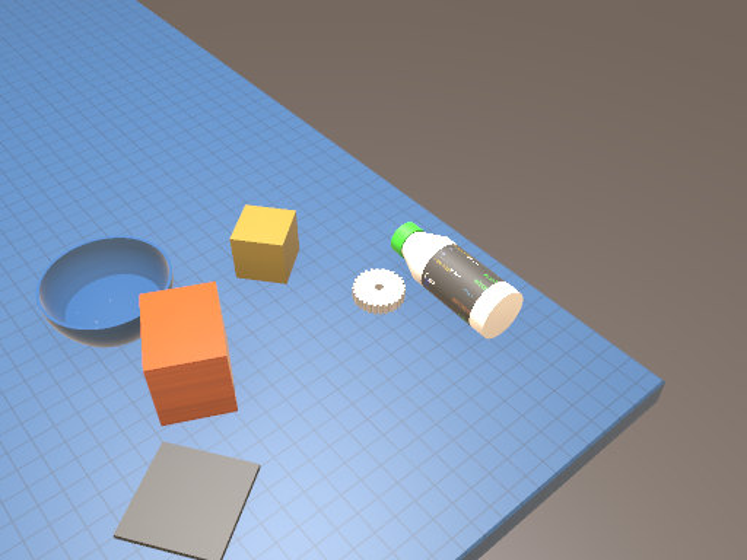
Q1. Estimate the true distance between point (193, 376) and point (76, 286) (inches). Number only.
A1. 7.4

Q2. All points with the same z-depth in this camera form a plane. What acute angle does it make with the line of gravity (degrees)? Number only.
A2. 45

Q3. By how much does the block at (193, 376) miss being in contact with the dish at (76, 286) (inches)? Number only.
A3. 0.3

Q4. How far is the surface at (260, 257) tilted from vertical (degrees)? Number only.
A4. 0

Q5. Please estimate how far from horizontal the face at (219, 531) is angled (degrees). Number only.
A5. 0

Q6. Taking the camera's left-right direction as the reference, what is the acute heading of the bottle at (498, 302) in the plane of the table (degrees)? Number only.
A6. 51

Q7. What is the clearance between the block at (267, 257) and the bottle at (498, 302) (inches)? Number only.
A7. 3.4

